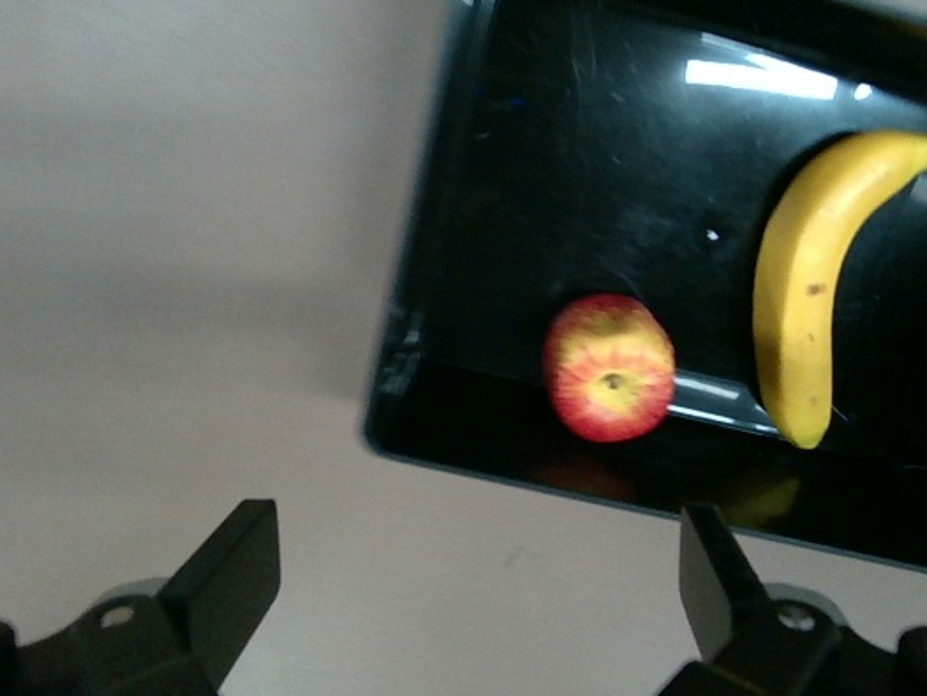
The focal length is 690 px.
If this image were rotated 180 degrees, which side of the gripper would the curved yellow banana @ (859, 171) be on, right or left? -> Left.
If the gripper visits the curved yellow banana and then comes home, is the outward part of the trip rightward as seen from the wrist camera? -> Yes.
